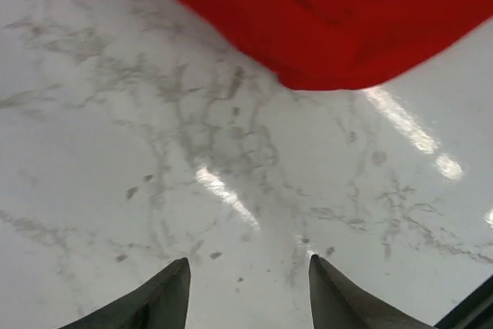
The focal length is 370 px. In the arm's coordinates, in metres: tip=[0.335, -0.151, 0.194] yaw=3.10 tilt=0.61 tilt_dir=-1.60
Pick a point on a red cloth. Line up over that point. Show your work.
Red cloth: at (325, 39)
Where the gripper would land: (252, 185)
Gap right in the picture: about 0.055 m
Gap up in the picture: about 0.112 m
Picture right, in the arm's axes = (cos(yaw), sin(yaw)) = (cos(3.10), sin(3.10)) = (-0.999, 0.042)
Picture up, in the arm's axes = (-sin(yaw), cos(yaw)) = (-0.042, -0.999)
Move = gap right * picture right + gap up * picture up = 0.055 * (-0.999, 0.042) + 0.112 * (-0.042, -0.999) = (-0.060, -0.110) m
Target = tip + move = (0.335, -0.151) + (-0.060, -0.110) = (0.275, -0.261) m
Distance to move = sqrt((-0.060)^2 + (-0.110)^2) = 0.125 m
Lined up before moving (within 0.02 m)? 0.125 >= 0.02, so no
